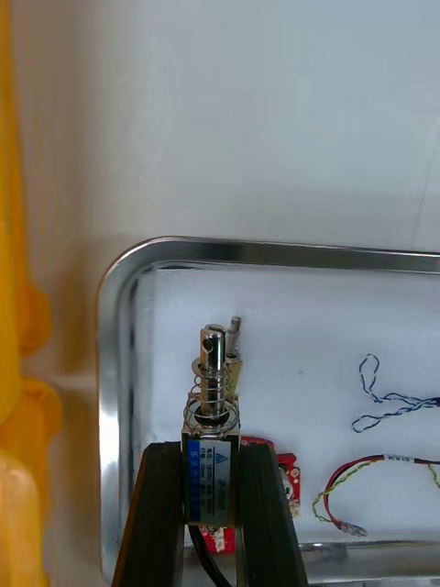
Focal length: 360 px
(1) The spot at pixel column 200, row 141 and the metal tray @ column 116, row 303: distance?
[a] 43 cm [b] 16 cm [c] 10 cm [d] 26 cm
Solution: [c]
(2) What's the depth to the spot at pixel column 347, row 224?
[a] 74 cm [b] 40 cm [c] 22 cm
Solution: [c]
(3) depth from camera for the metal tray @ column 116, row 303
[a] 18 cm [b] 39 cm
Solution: [a]
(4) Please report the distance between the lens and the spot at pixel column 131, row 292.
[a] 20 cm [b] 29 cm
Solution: [a]
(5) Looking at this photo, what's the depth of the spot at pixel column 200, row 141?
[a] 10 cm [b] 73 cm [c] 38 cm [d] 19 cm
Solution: [d]
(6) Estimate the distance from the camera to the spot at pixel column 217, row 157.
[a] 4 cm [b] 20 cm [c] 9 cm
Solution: [b]
